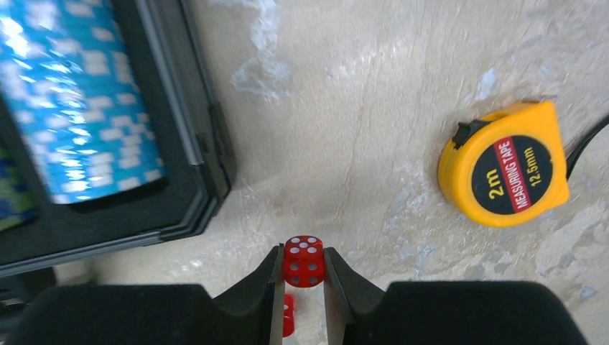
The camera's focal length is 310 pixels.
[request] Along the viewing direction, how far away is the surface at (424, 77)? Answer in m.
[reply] 0.157 metres
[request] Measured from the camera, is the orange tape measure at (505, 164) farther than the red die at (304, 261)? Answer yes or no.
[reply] yes
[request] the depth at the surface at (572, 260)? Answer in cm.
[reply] 18.7 centimetres
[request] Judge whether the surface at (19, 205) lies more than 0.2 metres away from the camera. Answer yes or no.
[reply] no
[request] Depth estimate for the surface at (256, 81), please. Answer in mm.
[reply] 156 millimetres
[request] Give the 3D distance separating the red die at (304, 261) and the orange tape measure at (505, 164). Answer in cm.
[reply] 10.7 centimetres
